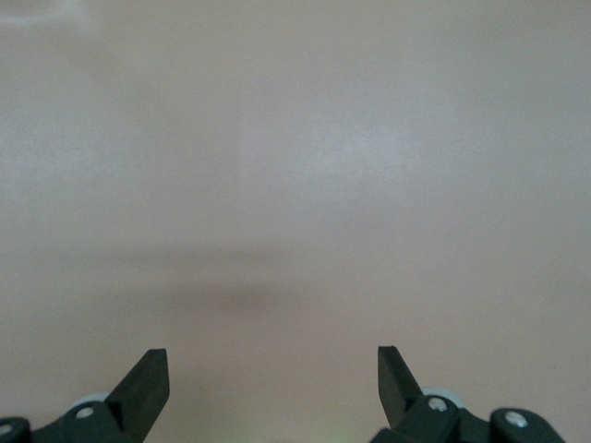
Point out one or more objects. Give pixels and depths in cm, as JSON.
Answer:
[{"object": "plain brown cloth", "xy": [295, 185], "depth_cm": 66.7}]

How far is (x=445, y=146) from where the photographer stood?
0.655m

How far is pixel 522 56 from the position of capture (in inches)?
25.04

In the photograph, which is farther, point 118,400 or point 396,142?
point 396,142

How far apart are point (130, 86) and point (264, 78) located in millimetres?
249

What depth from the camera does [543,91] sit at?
0.641m

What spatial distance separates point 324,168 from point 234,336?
36.8 cm

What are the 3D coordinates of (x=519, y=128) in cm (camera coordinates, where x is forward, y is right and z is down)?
(64.8, 40.6, -17.3)

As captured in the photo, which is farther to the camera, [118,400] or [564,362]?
[564,362]

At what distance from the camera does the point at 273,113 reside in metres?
0.655

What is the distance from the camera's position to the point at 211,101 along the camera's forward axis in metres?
0.656

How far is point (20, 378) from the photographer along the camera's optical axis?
0.715 m

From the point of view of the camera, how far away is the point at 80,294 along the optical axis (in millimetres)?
695

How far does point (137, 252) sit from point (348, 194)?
41.9 centimetres

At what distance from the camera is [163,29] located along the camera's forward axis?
645 mm

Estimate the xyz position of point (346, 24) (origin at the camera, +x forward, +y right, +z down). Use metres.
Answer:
(0.637, 0.088, -0.357)

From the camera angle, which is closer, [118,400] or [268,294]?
[118,400]

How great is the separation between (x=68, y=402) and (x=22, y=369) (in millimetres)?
114
